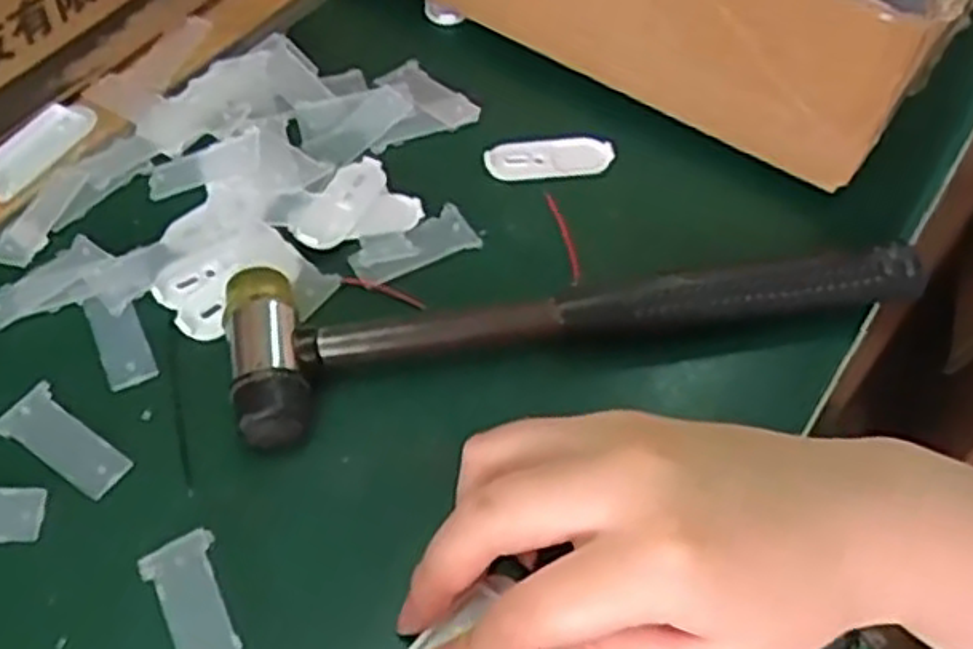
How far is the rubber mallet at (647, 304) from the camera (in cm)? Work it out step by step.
Edges: (222, 322), (923, 291)
Physical size ≈ 24.1 cm
Apparent size = sqrt((923 - 222)^2 + (322 - 291)^2) = 702 px
Focal length ≈ 940 px
Depth = focal length * physical size / apparent size = 940 * 24.1 / 702 = 32.3 cm
